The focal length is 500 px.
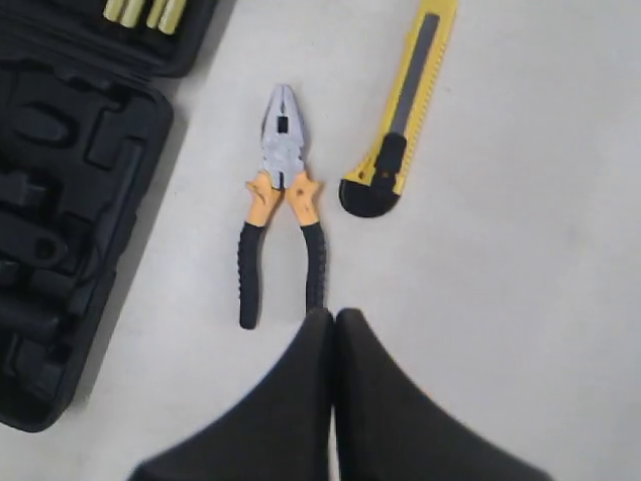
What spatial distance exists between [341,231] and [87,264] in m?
0.155

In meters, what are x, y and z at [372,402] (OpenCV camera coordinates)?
(0.008, 0.024, 0.076)

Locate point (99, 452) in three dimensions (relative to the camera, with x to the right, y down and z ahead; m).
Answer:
(-0.143, 0.137, 0.331)

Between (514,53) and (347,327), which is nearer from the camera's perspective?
(347,327)

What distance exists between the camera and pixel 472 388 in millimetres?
319

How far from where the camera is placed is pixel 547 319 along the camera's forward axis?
31.4cm

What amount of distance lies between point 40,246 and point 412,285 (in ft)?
0.732

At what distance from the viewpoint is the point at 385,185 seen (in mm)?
298

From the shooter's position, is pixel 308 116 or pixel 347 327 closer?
pixel 347 327

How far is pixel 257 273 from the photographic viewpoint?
0.310 metres

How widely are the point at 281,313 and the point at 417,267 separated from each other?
9.1 centimetres

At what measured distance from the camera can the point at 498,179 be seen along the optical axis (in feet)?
1.007

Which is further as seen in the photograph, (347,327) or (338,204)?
(338,204)

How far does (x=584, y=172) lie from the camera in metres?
0.305

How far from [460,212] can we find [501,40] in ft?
0.350

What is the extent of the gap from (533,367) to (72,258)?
0.952ft

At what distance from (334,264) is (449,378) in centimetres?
10.2

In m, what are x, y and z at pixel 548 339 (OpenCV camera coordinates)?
(0.142, 0.061, 0.315)

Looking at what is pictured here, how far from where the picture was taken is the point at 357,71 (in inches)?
11.97

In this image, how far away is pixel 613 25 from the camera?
0.978ft

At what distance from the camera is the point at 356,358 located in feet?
0.299
